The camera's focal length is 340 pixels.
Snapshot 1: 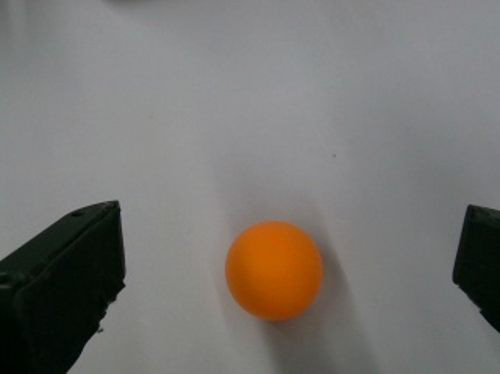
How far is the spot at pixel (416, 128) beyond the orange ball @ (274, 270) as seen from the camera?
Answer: Approximately 4.8 cm
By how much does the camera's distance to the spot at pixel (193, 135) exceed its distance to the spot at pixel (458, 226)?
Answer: Approximately 3.0 cm
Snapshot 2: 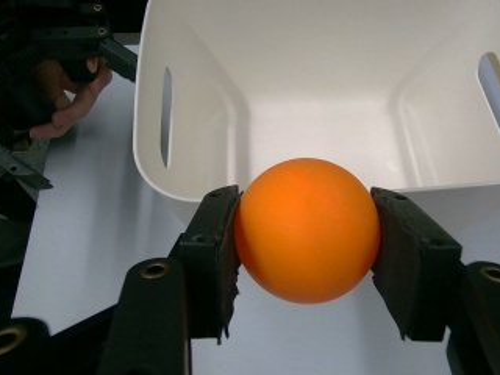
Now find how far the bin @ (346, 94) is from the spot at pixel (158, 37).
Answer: Approximately 20.5 cm
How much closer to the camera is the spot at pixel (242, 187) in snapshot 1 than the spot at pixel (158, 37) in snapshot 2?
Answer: 6.7 cm
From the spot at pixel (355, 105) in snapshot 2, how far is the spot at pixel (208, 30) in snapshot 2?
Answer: Approximately 17.4 cm
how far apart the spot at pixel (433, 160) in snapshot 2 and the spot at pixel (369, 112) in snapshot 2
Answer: Approximately 8.4 cm
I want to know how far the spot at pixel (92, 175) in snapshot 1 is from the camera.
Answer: Approximately 18.3 cm
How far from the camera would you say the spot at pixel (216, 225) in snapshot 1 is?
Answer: Approximately 16.7 cm
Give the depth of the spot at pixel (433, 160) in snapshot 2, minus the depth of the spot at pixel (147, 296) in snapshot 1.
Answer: 16.4 cm
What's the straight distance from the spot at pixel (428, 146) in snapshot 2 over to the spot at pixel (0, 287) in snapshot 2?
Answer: Approximately 52.4 cm
